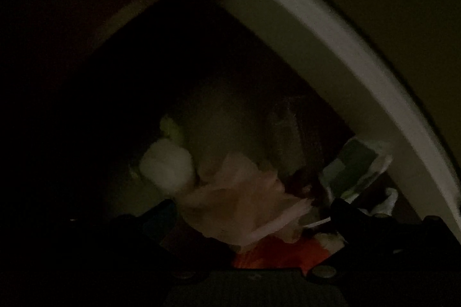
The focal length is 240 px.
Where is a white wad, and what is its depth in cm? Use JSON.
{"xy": [167, 167], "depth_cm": 27.8}
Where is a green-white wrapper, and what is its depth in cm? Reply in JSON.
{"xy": [356, 167], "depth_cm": 31.8}
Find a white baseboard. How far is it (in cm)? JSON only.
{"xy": [353, 65], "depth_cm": 25.6}
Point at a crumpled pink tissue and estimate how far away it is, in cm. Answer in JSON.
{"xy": [243, 199], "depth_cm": 23.4}
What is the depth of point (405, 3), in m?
0.179
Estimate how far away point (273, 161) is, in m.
0.323
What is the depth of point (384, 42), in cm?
23.6
